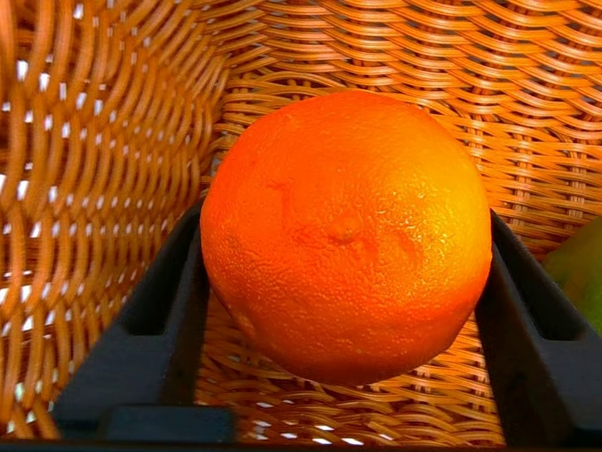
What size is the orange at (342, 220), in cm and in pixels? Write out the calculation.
Actual span: about 6.7 cm
Endpoints: (306, 99), (390, 376)
Span in pixels = sqrt((390 - 306)^2 + (376 - 99)^2) = 289 px
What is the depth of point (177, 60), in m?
0.134
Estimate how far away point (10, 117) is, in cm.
8.6
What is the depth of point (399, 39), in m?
0.144
